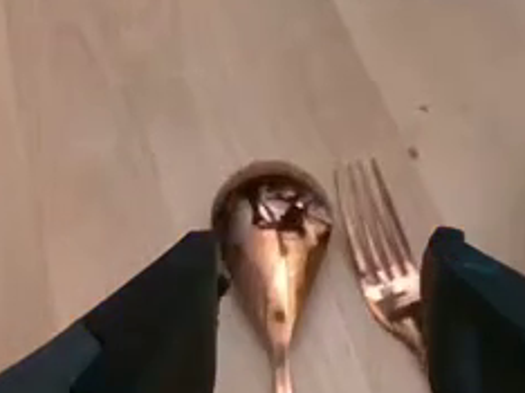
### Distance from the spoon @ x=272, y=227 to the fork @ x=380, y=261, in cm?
~4.0 cm

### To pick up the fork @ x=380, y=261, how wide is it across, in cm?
~2.1 cm

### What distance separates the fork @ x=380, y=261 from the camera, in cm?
~25.4 cm

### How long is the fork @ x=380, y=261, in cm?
~7.2 cm

